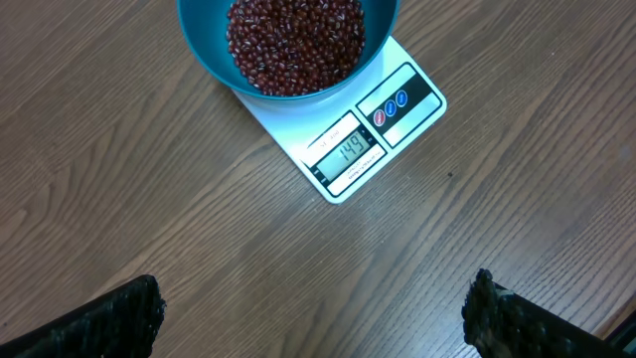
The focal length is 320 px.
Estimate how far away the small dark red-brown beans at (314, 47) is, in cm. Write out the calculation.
True span ≈ 12.2 cm
Edges: (229, 47), (363, 47)
Apparent span = 363 - 229 = 134 px
Depth = focal length · true span / apparent span = 320 · 12.2 / 134 = 29.1 cm
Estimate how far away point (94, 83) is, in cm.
35.2
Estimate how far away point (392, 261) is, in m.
0.319
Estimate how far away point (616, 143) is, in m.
0.317
